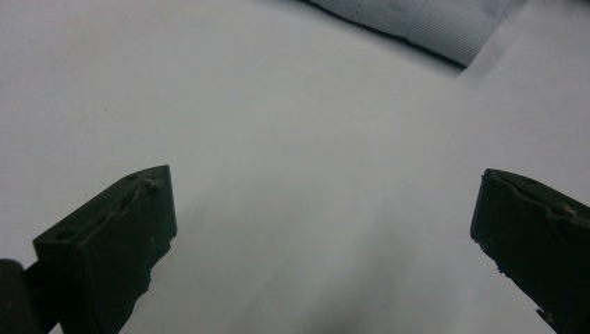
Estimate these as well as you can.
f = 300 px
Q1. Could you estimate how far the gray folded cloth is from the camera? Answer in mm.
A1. 232 mm

